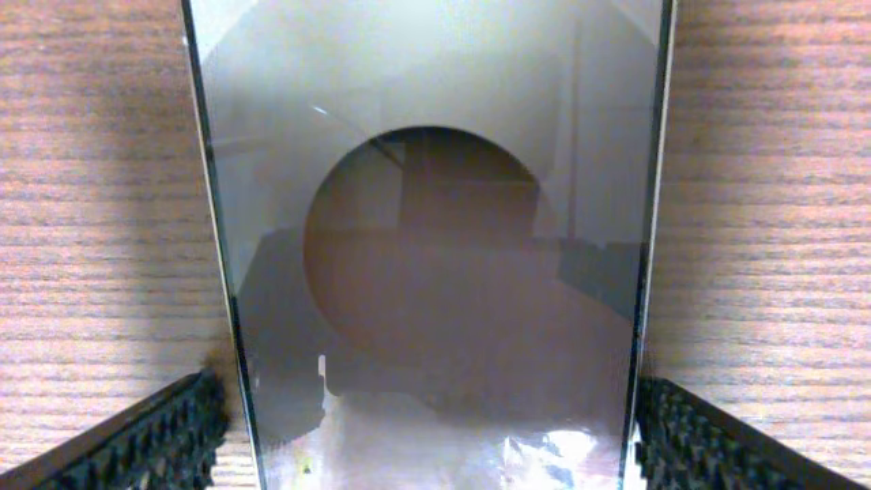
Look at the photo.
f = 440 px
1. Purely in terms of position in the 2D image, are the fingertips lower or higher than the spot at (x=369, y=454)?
In the 2D image, the fingertips appear higher than the spot at (x=369, y=454).
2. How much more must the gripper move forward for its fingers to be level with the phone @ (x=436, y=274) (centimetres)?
Estimated 0.5 centimetres.
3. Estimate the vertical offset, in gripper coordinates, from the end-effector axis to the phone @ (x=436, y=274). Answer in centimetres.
You'd move 2.9 centimetres up.
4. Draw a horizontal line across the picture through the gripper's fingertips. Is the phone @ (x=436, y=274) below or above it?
The phone @ (x=436, y=274) appears above the gripper's fingertips in the picture.
